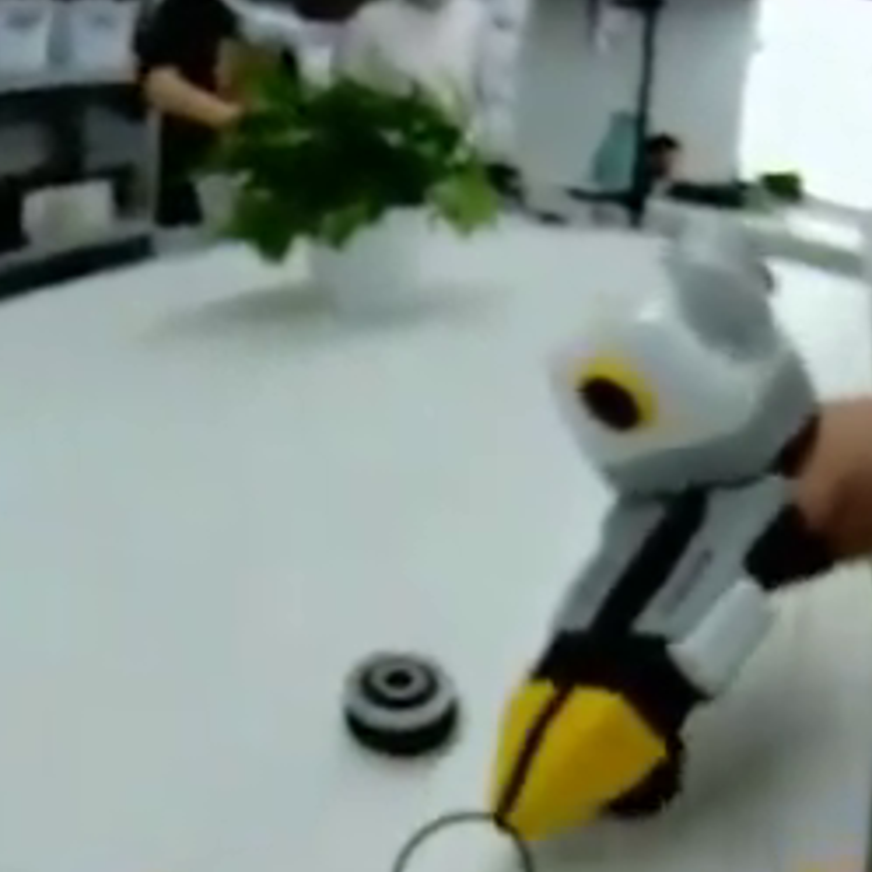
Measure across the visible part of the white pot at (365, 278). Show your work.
Physical size ~ 13.2 cm
Edges: (321, 290), (426, 248)
Apparent size = sqrt((426 - 321)**2 + (290 - 248)**2) = 113 px
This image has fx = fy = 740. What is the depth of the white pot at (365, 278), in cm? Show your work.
Depth = focal length * physical size / apparent size = 740 * 13.2 / 113 = 86.4 cm
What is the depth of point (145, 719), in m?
0.273
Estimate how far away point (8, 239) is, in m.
1.841
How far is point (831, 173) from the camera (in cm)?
398.6
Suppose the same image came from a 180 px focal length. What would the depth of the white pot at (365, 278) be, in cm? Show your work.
Depth = focal length * physical size / apparent size = 180 * 13.2 / 113 = 21.0 cm
